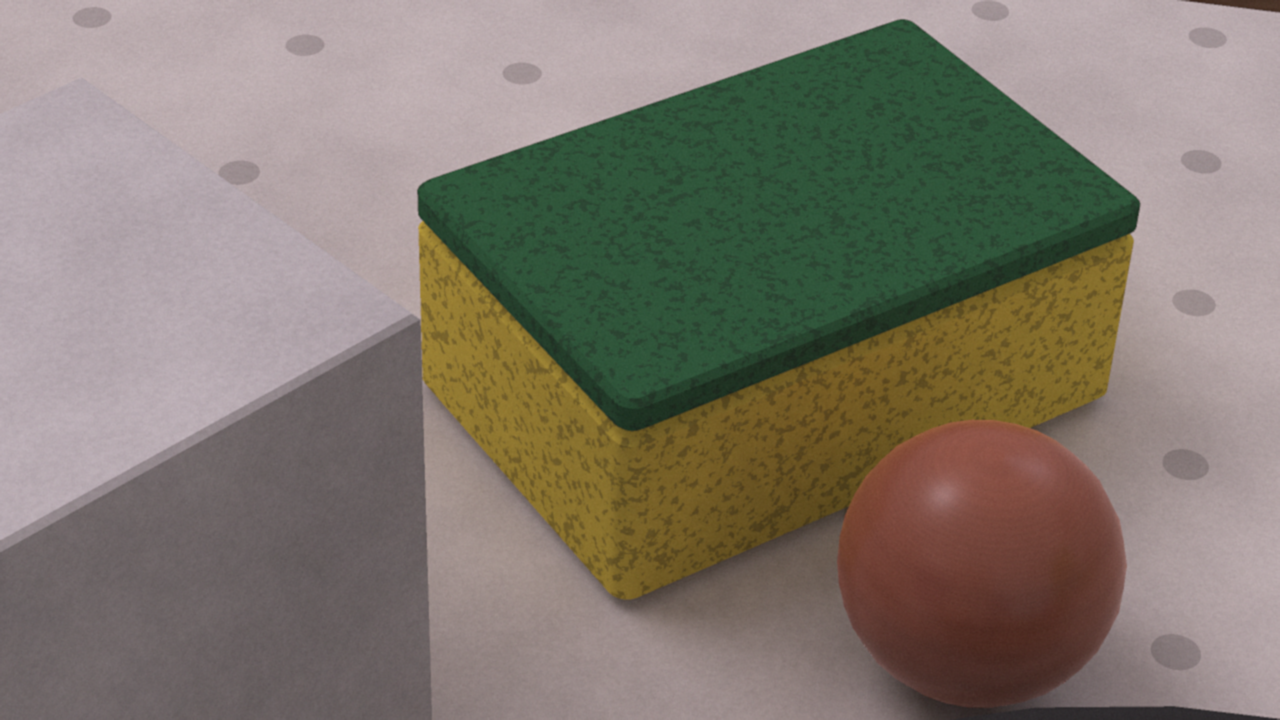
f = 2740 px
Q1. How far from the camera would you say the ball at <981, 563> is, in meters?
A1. 0.361 m

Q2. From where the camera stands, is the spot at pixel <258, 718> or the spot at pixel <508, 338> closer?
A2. the spot at pixel <258, 718>

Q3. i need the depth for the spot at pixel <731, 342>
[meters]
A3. 0.385 m

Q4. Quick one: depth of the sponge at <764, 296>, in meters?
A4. 0.394 m

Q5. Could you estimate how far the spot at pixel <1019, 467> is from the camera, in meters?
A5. 0.367 m

